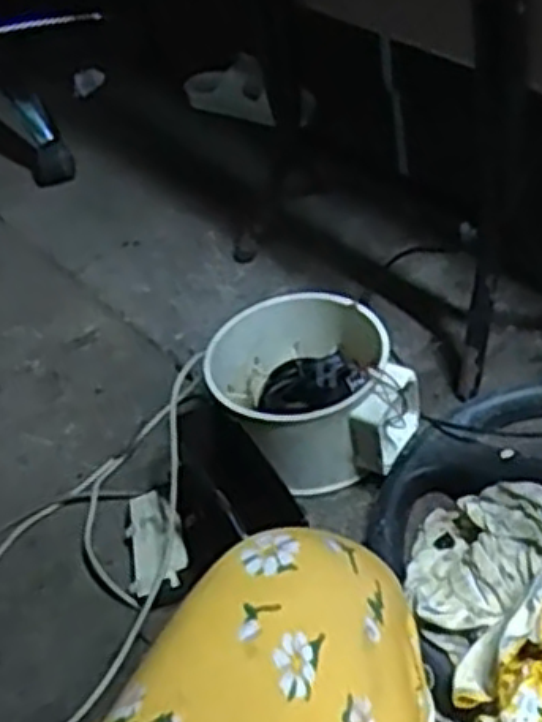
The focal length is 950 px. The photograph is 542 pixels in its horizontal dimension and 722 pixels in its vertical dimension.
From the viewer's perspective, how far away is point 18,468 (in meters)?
1.097

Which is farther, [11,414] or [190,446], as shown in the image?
[11,414]

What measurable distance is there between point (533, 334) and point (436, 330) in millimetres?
118

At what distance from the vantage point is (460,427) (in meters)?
1.005

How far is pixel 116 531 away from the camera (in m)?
1.006

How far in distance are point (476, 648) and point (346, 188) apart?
2.452 ft

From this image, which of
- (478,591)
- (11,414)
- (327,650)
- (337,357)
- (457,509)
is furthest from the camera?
(11,414)

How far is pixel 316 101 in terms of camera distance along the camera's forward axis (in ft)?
4.303

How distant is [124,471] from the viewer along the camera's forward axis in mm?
1085

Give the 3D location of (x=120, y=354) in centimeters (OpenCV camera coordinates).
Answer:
(-18.9, -0.7, 121.3)

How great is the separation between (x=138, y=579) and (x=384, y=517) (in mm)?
254

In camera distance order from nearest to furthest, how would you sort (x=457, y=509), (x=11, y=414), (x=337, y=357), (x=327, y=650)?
(x=327, y=650) → (x=457, y=509) → (x=337, y=357) → (x=11, y=414)

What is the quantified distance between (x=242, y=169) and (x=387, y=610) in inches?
46.15

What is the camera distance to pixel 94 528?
102.0cm

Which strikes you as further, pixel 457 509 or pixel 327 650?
pixel 457 509

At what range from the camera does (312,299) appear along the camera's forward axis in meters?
1.072

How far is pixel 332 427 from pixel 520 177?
31.8 cm

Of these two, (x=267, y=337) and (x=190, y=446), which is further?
(x=267, y=337)

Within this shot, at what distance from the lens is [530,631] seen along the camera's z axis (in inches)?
29.83

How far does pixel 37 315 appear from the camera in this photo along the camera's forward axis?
127.7cm

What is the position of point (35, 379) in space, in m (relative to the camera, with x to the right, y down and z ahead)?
(-0.296, 0.025, 1.214)

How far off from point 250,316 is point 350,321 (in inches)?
4.51

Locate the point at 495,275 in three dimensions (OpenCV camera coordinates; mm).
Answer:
(256, -97, 1073)
